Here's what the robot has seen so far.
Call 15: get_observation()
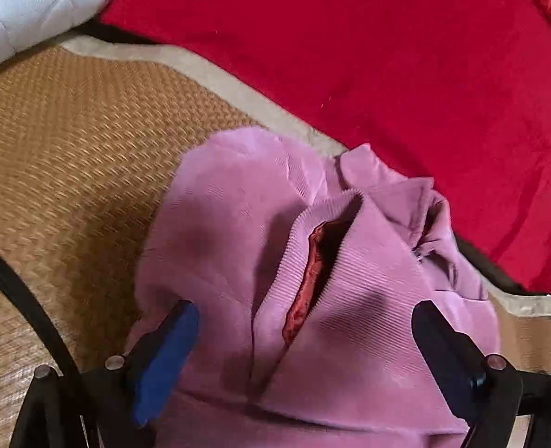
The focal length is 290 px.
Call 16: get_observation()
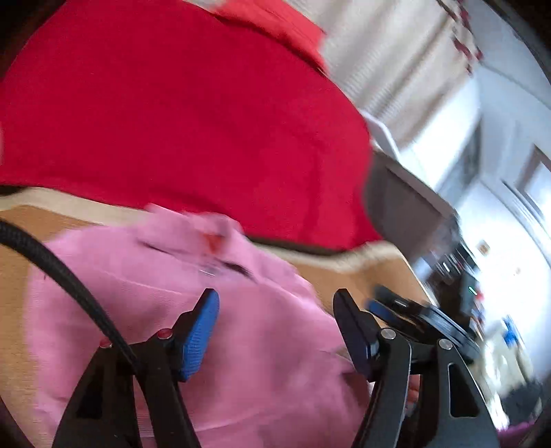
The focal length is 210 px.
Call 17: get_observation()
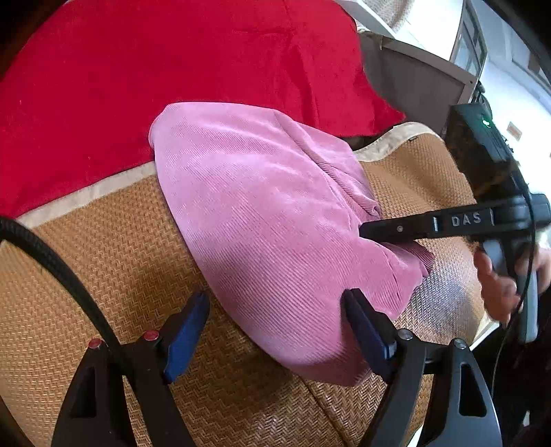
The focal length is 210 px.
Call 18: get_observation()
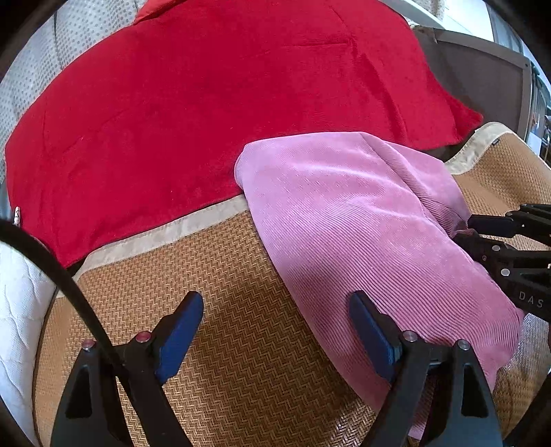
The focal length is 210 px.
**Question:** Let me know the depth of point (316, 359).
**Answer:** 0.152 m

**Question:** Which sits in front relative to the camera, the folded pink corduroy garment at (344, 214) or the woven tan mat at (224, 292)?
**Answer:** The folded pink corduroy garment

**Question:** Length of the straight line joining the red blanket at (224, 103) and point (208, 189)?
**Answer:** 0.172 m

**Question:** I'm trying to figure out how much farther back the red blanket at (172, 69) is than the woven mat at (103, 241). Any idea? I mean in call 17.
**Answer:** 0.082 m

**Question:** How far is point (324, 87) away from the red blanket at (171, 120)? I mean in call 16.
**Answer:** 0.462 m

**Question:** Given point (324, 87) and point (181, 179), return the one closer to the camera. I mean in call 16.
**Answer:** Point (181, 179)

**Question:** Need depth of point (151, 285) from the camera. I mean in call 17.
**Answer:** 0.174 m

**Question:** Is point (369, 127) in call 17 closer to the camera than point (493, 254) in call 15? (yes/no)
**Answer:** No

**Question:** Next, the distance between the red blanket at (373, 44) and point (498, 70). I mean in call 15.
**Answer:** 0.265 m

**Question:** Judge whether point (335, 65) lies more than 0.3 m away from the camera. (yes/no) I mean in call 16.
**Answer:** Yes

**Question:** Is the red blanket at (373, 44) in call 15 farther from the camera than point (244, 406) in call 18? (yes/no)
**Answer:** Yes

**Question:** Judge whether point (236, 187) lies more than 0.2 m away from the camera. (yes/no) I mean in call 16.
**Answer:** Yes

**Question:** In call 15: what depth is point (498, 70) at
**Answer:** 0.357 m

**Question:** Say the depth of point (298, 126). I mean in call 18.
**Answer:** 0.358 m

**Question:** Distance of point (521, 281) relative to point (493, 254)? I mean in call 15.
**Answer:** 0.162 m

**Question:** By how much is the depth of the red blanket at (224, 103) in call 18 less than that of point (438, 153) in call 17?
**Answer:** 0.111 m

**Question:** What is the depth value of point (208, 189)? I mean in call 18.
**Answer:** 0.362 m

